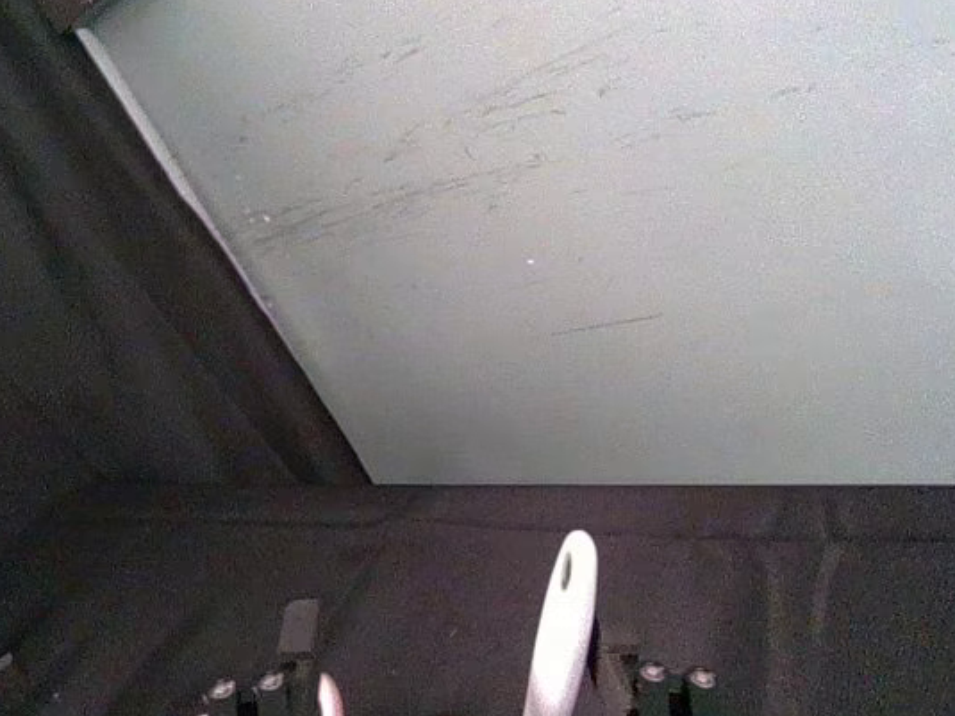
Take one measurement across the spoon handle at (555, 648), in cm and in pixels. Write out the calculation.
True span ≈ 1.3 cm
Endpoints: (536, 644), (587, 655)
Apparent span = √((587 − 536)² + (655 − 644)²) = 52 px
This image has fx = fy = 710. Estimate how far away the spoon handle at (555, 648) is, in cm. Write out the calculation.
Distance from the camera = focal length × true span ÷ apparent span = 710 × 1.3 ÷ 52 = 17.8 cm
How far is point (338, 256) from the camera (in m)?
0.875
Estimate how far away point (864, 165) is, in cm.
54.6
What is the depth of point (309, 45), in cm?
71.6
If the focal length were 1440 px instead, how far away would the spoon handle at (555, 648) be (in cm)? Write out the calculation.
Distance from the camera = focal length × true span ÷ apparent span = 1440 × 1.3 ÷ 52 = 36.0 cm
